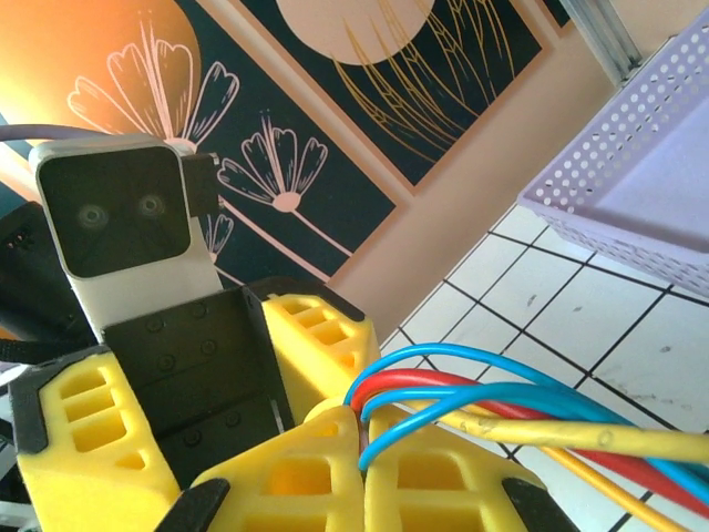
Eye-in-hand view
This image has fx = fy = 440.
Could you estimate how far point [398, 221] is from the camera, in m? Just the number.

0.717

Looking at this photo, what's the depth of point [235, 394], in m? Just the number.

0.171

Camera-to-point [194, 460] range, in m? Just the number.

0.159

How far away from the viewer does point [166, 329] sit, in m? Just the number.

0.157

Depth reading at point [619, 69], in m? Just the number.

0.730

